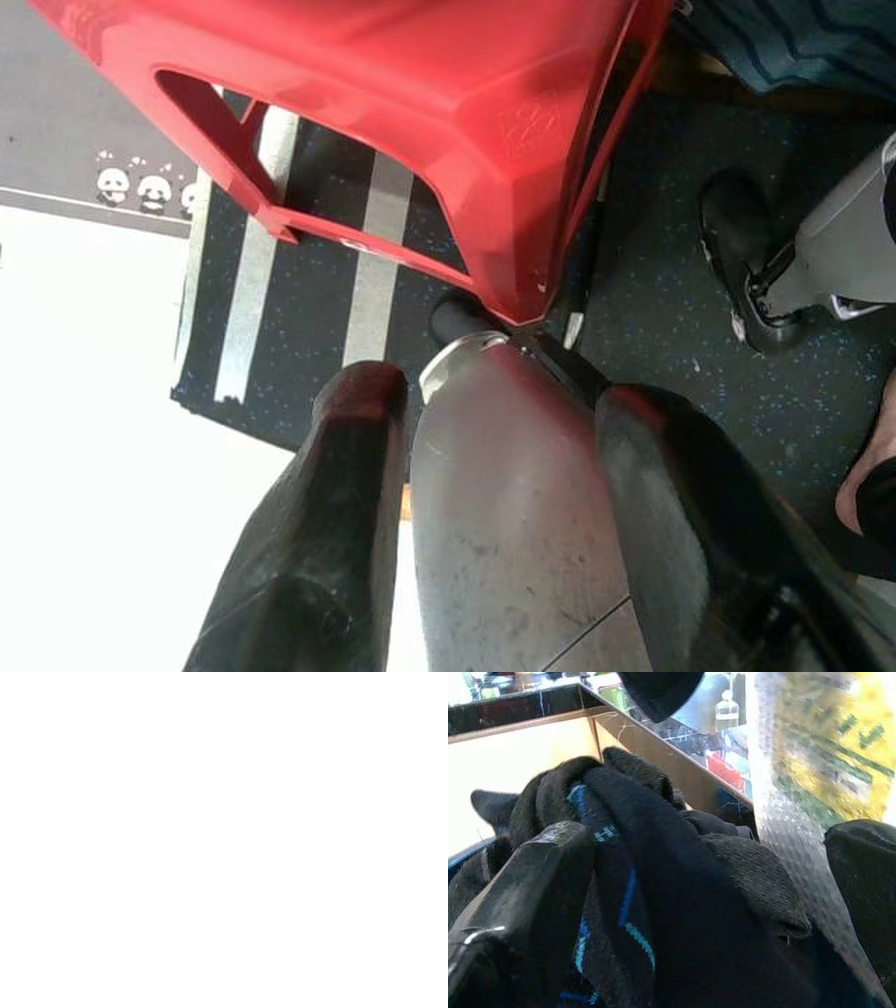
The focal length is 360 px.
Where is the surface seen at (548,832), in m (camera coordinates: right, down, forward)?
(-0.031, -0.002, 0.088)

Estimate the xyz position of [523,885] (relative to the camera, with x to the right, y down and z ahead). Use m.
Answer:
(-0.026, 0.008, 0.062)

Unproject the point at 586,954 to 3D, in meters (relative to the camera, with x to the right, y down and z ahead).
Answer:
(-0.025, 0.033, 0.104)

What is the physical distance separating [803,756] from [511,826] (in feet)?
0.471

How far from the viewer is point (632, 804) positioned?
0.128m

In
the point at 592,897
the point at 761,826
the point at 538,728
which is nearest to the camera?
the point at 592,897

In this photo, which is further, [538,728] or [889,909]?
[538,728]

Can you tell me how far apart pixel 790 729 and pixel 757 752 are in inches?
1.49

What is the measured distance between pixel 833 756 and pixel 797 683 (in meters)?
0.042

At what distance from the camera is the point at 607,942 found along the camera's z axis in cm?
10.4

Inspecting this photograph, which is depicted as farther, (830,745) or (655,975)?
(830,745)

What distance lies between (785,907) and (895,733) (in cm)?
7.3

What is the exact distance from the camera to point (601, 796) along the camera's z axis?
12.6 centimetres

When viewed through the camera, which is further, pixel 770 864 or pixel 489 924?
pixel 770 864

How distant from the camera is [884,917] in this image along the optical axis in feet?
0.259

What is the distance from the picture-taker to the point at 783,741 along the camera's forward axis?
0.202 metres

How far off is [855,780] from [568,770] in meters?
0.117

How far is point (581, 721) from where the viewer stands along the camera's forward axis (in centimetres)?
121.6

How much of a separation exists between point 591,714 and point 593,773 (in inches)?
47.12

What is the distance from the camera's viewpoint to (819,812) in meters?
0.185

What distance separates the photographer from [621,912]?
0.356ft

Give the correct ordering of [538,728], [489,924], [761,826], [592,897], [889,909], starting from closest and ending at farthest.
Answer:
[489,924] → [889,909] → [592,897] → [761,826] → [538,728]

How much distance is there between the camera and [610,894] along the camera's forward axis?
0.109 m
